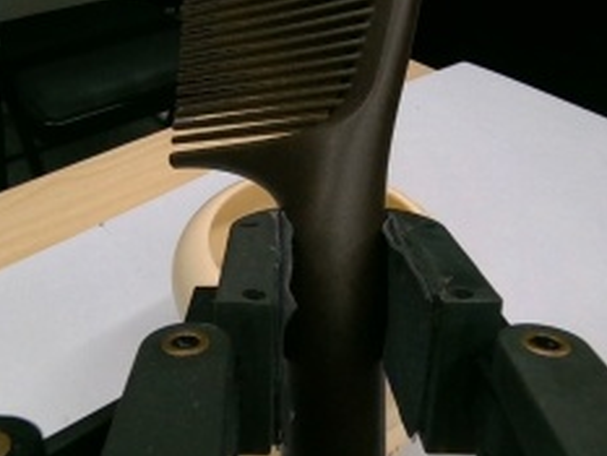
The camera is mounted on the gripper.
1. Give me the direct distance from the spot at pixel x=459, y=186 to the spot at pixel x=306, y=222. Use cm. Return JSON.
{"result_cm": 32.2}
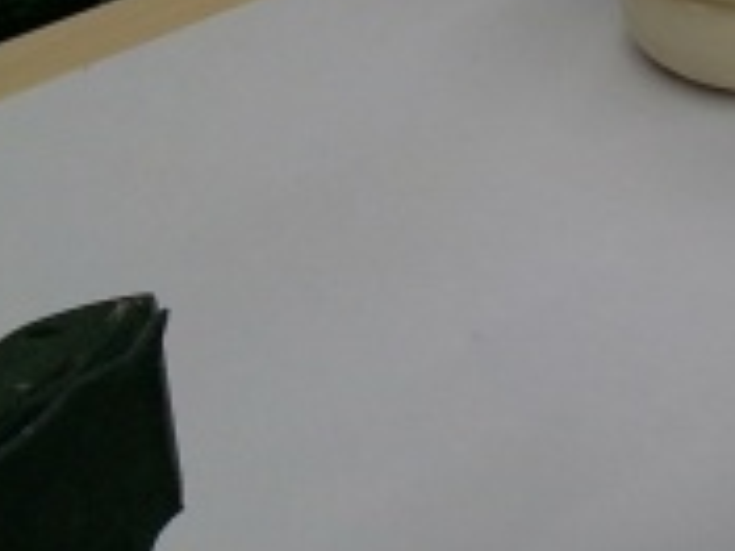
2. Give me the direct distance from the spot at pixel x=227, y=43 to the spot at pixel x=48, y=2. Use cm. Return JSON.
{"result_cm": 165.6}
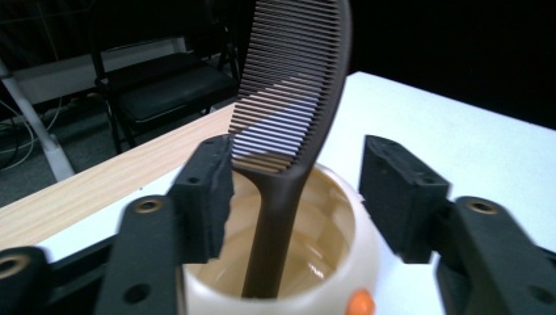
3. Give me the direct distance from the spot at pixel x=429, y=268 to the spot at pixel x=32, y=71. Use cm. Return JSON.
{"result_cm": 154.3}
